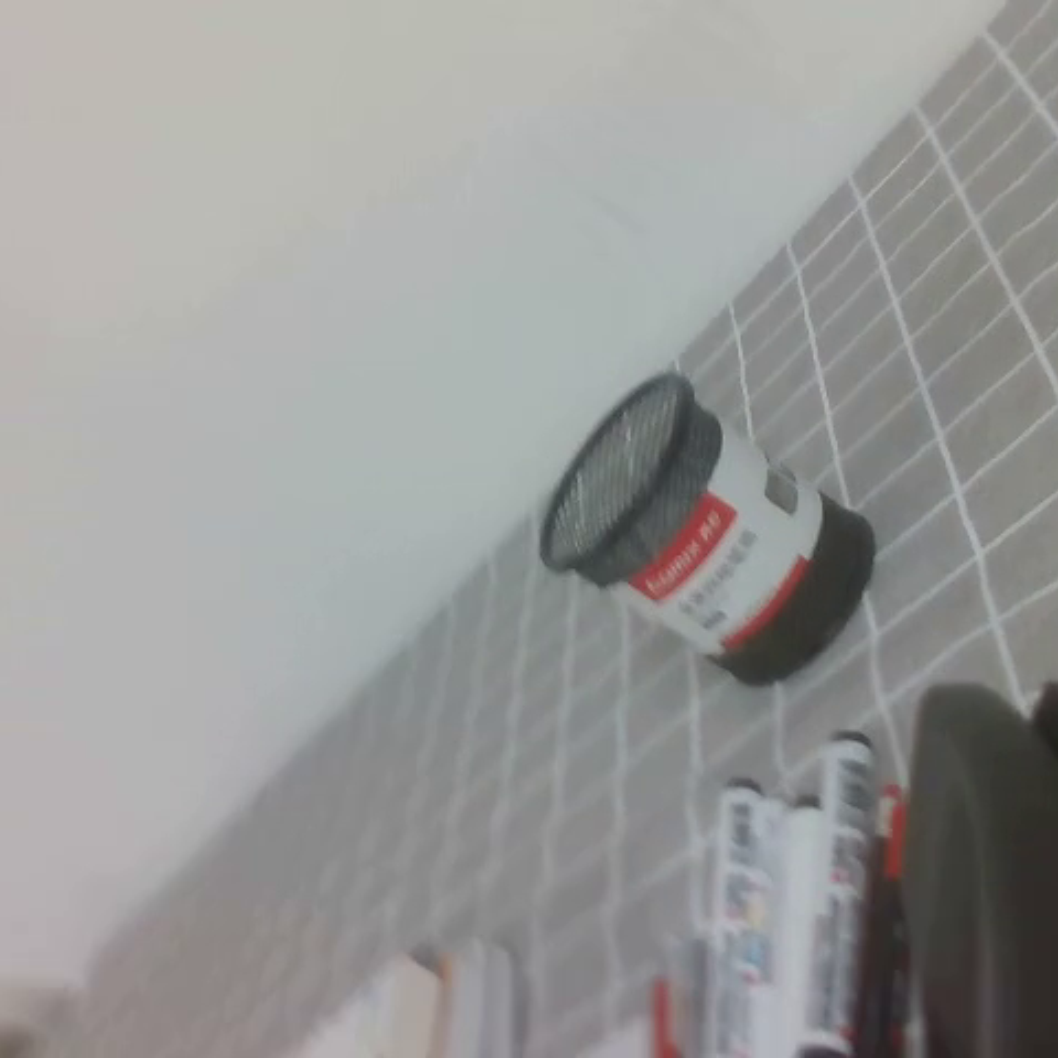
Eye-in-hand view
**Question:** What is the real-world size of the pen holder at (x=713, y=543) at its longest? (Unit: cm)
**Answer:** About 12.6 cm.

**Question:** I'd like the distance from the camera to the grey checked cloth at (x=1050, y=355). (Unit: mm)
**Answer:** About 480 mm.

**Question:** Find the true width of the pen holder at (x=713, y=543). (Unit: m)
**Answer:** About 0.072 m.

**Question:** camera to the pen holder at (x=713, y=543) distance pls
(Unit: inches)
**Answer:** About 19.0 in.

